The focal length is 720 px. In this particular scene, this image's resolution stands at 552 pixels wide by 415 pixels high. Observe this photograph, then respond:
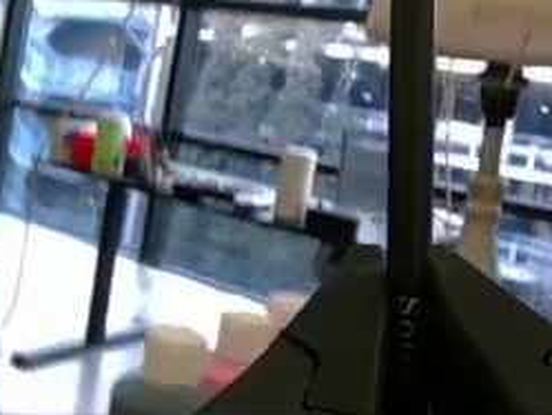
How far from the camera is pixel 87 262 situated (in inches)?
154.01

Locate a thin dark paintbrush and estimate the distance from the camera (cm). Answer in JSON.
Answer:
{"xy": [413, 78], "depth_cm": 9.4}

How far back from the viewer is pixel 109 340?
3.08m

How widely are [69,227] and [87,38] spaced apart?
1147mm

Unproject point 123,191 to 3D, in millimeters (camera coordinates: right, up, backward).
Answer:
(-568, 63, -2741)

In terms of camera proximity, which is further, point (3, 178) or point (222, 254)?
point (3, 178)

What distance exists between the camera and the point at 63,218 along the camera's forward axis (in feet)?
14.42

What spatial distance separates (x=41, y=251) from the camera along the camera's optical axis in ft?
13.13

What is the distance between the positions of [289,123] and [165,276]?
107.8cm

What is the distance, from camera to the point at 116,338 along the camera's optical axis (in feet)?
10.20

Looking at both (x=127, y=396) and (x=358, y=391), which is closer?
(x=358, y=391)

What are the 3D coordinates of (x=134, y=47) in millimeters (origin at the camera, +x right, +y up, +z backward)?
(-832, 945, -4241)

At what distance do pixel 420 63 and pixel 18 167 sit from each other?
488.0 cm

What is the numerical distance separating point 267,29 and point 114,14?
1076 millimetres

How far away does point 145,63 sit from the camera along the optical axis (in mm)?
4197

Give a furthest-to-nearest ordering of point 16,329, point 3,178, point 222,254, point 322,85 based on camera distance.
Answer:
1. point 3,178
2. point 222,254
3. point 322,85
4. point 16,329

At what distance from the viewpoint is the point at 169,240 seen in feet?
13.50

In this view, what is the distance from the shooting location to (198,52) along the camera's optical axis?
13.197 feet
